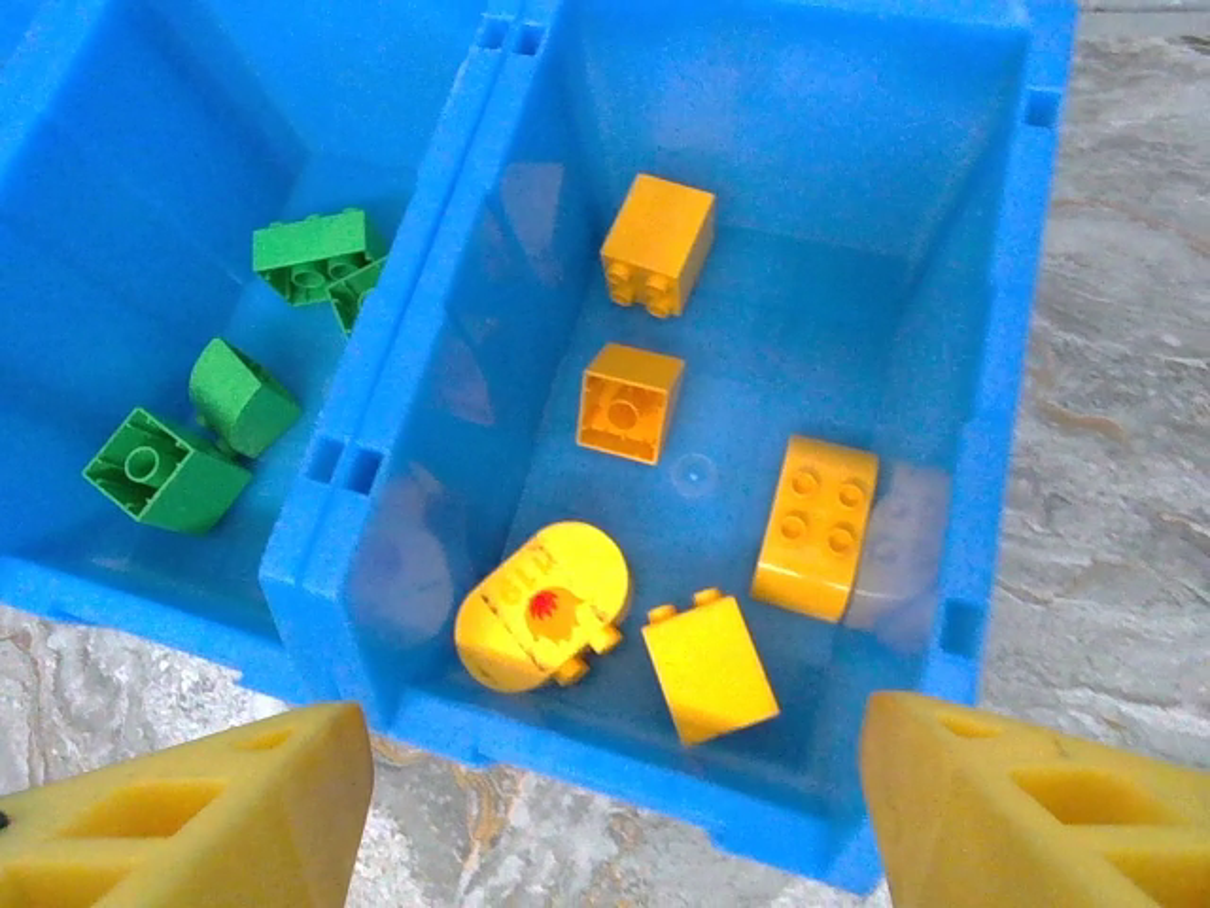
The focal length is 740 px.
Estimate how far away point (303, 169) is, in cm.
34.3
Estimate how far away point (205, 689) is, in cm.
28.5
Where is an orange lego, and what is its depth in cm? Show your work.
Position in the image: (804, 576)
Edges: (795, 610), (838, 445)
Apparent span = √((838 - 795)² + (610 - 445)²) = 171 px
Physical span ≈ 6.0 cm
Depth = focal length × physical span / apparent span = 740 × 6.0 / 171 = 26.0 cm
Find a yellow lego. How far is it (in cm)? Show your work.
Position in the image: (656, 244)
Edges: (636, 300), (678, 184)
Apparent span = √((678 - 636)² + (300 - 184)²) = 123 px
Physical span ≈ 4.7 cm
Depth = focal length × physical span / apparent span = 740 × 4.7 / 123 = 28.3 cm
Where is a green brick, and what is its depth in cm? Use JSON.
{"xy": [157, 471], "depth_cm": 26.5}
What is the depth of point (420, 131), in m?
0.308
